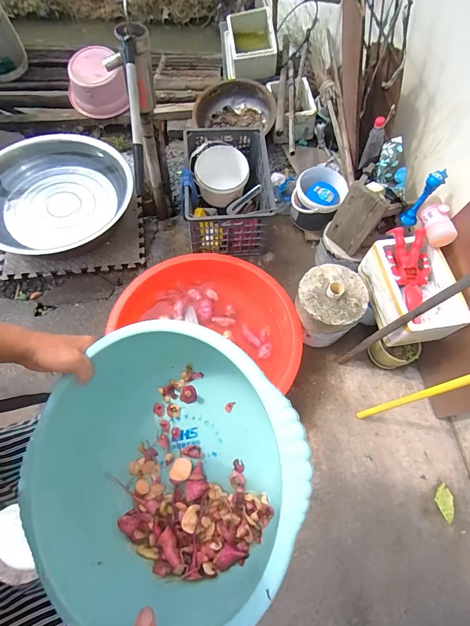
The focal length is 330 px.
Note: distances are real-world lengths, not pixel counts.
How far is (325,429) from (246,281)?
634 mm

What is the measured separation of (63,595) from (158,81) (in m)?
1.80

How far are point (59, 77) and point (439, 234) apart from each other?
167.0cm

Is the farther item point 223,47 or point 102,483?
point 223,47

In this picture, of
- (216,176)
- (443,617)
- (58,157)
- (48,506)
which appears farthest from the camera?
(216,176)

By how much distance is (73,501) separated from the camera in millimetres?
461

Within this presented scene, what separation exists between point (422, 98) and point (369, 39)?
11.11 inches

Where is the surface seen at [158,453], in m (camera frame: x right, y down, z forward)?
(-0.122, 0.224, 0.522)

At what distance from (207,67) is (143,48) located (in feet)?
2.90

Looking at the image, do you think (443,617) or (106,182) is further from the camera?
(106,182)

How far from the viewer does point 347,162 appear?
1290mm

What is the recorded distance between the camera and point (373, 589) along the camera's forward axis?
1028 millimetres

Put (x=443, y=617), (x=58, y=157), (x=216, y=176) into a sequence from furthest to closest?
(x=216, y=176) → (x=58, y=157) → (x=443, y=617)

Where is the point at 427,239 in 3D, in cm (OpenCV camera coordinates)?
(62.5, -23.9, 106.4)

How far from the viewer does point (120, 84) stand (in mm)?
1414

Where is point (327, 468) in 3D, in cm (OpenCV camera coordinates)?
(32.2, 54.4, 114.5)

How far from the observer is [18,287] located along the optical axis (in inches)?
49.66

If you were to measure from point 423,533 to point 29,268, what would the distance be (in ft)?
5.55

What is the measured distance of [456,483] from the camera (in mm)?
1133

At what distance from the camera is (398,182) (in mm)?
1143

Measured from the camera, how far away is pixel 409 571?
3.429 ft

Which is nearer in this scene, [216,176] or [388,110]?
[388,110]

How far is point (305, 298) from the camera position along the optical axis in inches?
43.57
